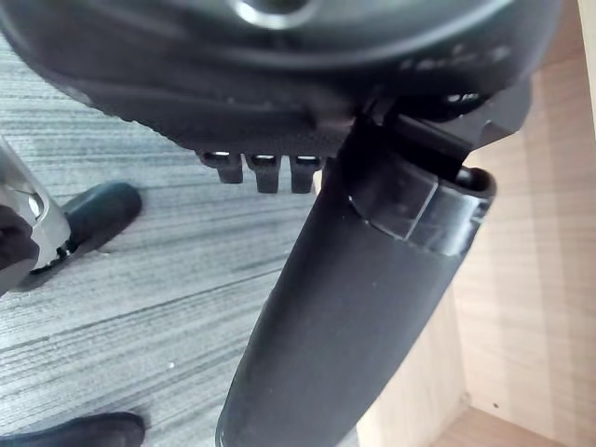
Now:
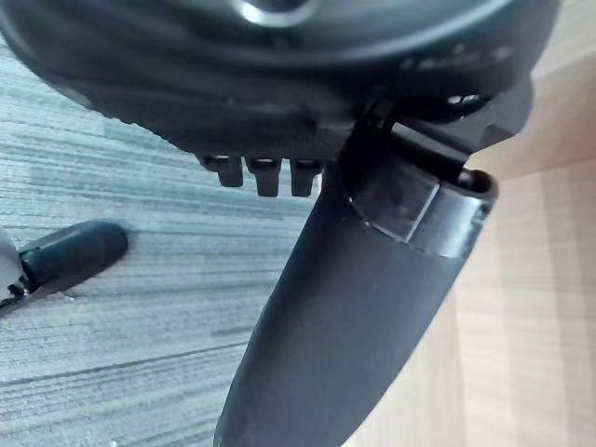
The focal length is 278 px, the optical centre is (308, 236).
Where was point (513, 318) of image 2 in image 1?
[494, 223]
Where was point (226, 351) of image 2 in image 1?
[248, 283]
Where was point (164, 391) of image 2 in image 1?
[203, 320]
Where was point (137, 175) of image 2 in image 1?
[131, 134]
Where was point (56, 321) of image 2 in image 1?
[98, 275]
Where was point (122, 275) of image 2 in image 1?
[143, 229]
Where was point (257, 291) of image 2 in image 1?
[264, 230]
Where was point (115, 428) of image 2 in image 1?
[169, 353]
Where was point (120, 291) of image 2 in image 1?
[145, 243]
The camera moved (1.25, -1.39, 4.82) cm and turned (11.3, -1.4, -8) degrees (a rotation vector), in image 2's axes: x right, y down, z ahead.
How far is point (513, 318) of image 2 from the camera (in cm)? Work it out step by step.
Same point in image 1: (494, 223)
Lens distortion: small
Without the rotation = (494, 223) rotated by (-11.3, 1.4, 8) degrees = (504, 306)
Disparity in y = 306 - 318 = -12 px
Pixels from centre = 306 - 236 = 70 px
Depth = (focal length * move down - pixels from centre * move ahead) / disparity = (278 * (-1.39) - 70 * 4.82) / (-12) = (-386.42 - 337.4) / (-12) = -723.82 / (-12) = 60.3 cm
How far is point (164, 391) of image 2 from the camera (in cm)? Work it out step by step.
Same point in image 1: (203, 320)
Lens distortion: small
Without the rotation = (203, 320) rotated by (-11.3, 1.4, 8) degrees = (187, 366)
Disparity in y = 366 - 391 = -25 px
Pixels from centre = 366 - 236 = 130 px
Depth = (focal length * move down - pixels from centre * move ahead) / disparity = (278 * (-1.39) - 130 * 4.82) / (-25) = (-386.42 - 626.6) / (-25) = -1013.02 / (-25) = 40.5 cm
